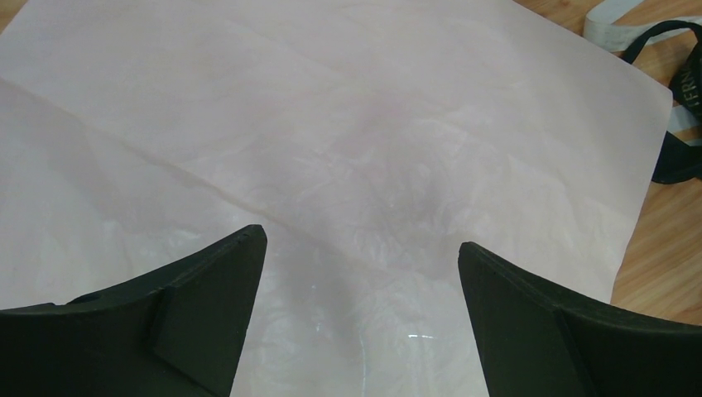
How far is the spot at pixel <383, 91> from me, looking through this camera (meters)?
0.314 m
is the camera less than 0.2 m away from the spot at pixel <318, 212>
no
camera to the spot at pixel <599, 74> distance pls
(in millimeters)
332 mm
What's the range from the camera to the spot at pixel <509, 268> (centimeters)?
10.8 cm
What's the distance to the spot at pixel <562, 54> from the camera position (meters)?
0.336 m
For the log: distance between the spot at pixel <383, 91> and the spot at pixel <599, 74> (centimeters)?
20.7 cm
